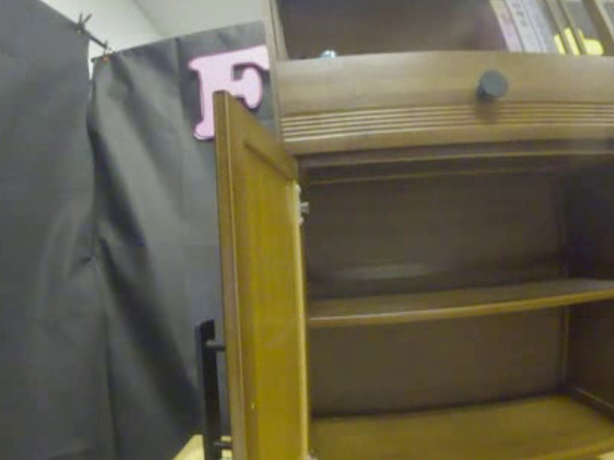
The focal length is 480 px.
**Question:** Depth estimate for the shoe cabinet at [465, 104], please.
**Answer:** I'd say 24.9 in.

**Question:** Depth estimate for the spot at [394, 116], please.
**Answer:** I'd say 25.0 in.

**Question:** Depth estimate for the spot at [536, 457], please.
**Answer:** I'd say 25.1 in.

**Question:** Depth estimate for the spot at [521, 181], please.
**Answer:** I'd say 38.5 in.

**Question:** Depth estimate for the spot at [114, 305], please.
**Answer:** I'd say 53.8 in.

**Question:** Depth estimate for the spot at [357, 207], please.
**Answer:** I'd say 38.6 in.

